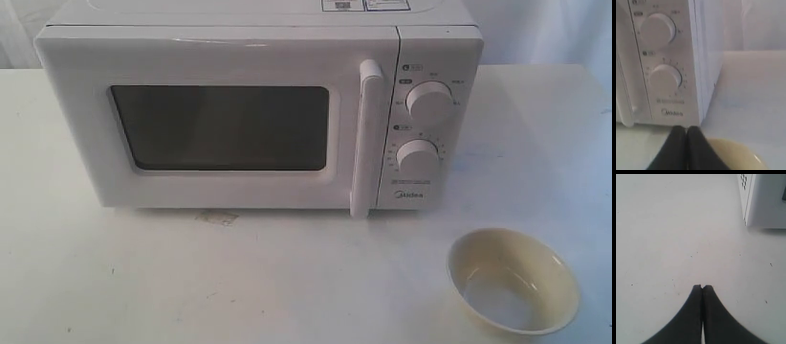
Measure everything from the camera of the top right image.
Query: Which one is closer to the lens, the surface at (x=620, y=129) or the surface at (x=666, y=11), in this image?
Result: surface at (x=666, y=11)
Query: What's the distance from my viewpoint to the surface at (x=727, y=91)? (in m)
Result: 0.550
Query: What's the as-the-crow-flies distance from the surface at (x=678, y=11) to the surface at (x=666, y=11)? (in m)
Result: 0.015
Query: Distance of the surface at (x=678, y=11) from the lens? (in m)
Result: 0.315
Query: How far back from the lens is the surface at (x=619, y=166)? (in m)
Result: 0.378
Query: Determine whether the surface at (x=701, y=58) is located at a distance greater than 0.2 m from the camera.
Result: yes
Query: Does the gap between the lens and the surface at (x=719, y=8) exceed 1 m?
Result: no
